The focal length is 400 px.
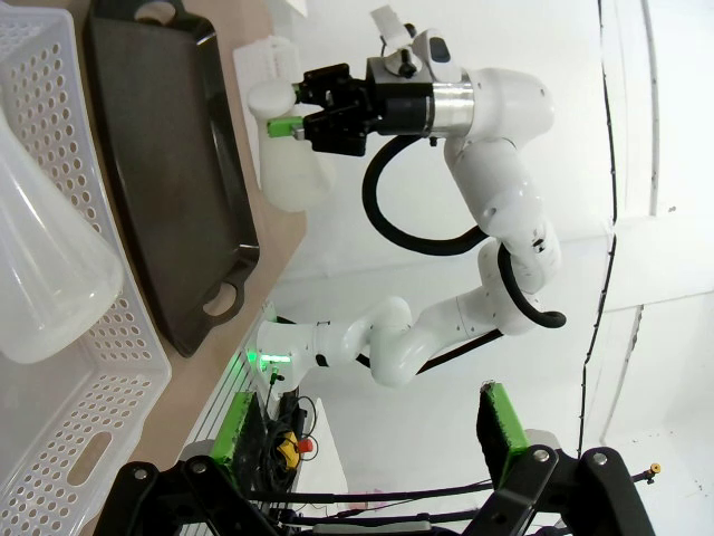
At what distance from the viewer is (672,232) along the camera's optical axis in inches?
59.98

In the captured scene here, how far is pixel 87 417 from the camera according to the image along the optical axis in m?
0.245

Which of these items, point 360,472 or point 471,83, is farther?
point 360,472

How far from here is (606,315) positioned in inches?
69.52

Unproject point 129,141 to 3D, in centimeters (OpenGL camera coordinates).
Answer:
(-23.4, 13.6, -35.8)

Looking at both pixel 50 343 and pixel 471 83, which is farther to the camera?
pixel 471 83

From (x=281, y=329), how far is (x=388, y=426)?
142.0 centimetres

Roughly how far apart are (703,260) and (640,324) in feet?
1.638

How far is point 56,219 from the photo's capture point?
0.193 m

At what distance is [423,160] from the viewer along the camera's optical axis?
158.5 centimetres

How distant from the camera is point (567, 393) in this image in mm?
2004

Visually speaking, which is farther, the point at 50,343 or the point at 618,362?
the point at 618,362

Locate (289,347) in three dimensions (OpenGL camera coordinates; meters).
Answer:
(-0.168, -0.187, -0.994)

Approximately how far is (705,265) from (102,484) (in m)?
2.423

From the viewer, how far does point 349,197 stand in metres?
1.685

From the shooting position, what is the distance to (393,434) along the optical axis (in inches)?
87.12

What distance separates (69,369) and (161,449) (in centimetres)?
14.8

